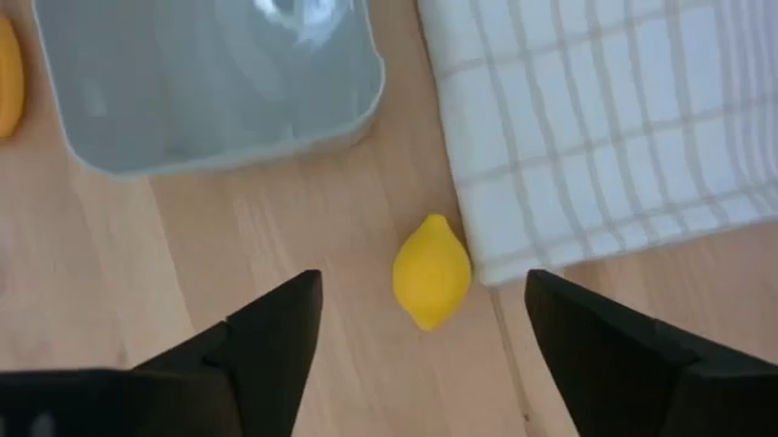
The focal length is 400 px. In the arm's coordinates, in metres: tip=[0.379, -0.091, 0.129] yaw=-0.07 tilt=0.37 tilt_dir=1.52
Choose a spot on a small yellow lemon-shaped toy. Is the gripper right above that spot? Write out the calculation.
Small yellow lemon-shaped toy: pixel (430, 274)
Going straight down, the gripper lands at: (413, 261)
Error right in the image: about 0.009 m
Error up in the image: about -0.007 m
Image right, in the arm's axes = (cos(yaw), sin(yaw)) = (cos(-0.07), sin(-0.07)) = (0.998, -0.070)
Image up, in the arm's axes = (-sin(yaw), cos(yaw)) = (0.070, 0.998)
Move = error right * image right + error up * image up = 0.009 * (0.998, -0.070) + (-0.007) * (0.070, 0.998) = (0.008, -0.008) m
Target = tip + move = (0.379, -0.091) + (0.008, -0.008) = (0.387, -0.099) m
Distance to move = sqrt(0.008^2 + (-0.008)^2) = 0.011 m
Lined up (within 0.02 m)? 0.011 < 0.02, so yes
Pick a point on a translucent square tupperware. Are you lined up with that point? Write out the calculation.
Translucent square tupperware: pixel (203, 84)
Going straight down, the gripper lands at: (413, 261)
Error right in the image: about -0.126 m
Error up in the image: about 0.105 m
Image right, in the arm's axes = (cos(yaw), sin(yaw)) = (cos(-0.07), sin(-0.07)) = (0.998, -0.070)
Image up, in the arm's axes = (-sin(yaw), cos(yaw)) = (0.070, 0.998)
Move = error right * image right + error up * image up = -0.126 * (0.998, -0.070) + 0.105 * (0.070, 0.998) = (-0.118, 0.114) m
Target = tip + move = (0.379, -0.091) + (-0.118, 0.114) = (0.261, 0.023) m
Distance to move = sqrt((-0.118)^2 + 0.114^2) = 0.164 m
Lined up (within 0.02 m)? 0.164 >= 0.02, so no
